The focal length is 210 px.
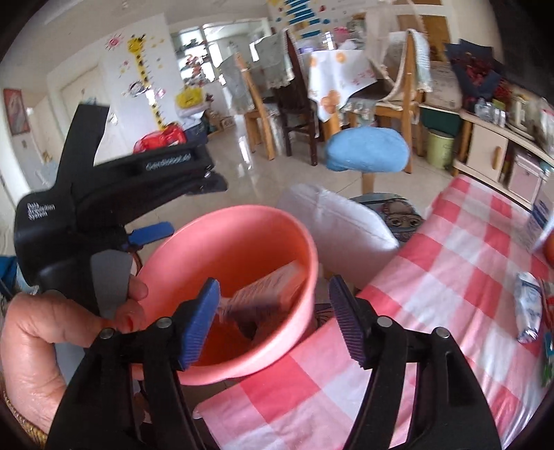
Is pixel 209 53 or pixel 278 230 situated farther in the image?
pixel 209 53

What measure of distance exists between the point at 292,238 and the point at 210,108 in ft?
10.947

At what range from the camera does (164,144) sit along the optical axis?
2.416 m

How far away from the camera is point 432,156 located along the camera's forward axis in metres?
1.113

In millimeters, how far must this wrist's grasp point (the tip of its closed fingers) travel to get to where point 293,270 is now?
87

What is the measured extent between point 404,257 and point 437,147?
136.2cm

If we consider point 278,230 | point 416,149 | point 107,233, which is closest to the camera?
point 107,233

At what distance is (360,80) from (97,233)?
135.3 centimetres

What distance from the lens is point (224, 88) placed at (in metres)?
2.930

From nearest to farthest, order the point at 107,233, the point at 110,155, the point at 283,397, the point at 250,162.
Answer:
1. the point at 107,233
2. the point at 283,397
3. the point at 250,162
4. the point at 110,155

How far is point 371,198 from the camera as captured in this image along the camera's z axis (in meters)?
0.620

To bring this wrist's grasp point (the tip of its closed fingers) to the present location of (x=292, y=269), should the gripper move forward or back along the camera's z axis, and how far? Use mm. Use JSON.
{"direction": "forward", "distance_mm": 86}

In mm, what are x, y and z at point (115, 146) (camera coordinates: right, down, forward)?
(-2280, -1139, 2259)

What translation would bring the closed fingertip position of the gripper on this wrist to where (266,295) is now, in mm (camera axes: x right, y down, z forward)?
(-9, 34, 76)

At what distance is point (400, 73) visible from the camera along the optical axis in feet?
2.525

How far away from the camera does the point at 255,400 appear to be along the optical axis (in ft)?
0.468

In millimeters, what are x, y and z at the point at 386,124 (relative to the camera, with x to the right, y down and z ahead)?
(974, -875, 1499)

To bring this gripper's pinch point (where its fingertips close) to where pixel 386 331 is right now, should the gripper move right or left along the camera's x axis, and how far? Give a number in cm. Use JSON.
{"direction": "right", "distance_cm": 4.1}

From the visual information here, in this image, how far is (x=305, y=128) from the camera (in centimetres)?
154.1

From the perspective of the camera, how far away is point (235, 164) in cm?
180.9

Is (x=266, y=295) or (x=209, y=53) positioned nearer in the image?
(x=266, y=295)

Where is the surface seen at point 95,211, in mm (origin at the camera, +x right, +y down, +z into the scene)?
(-88, -7, 77)

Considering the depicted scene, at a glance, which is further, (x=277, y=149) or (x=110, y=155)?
(x=110, y=155)

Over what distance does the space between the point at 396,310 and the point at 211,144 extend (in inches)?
112.54

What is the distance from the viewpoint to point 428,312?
6.43 inches

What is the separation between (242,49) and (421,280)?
5410 mm

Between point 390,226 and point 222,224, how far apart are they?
0.453 m
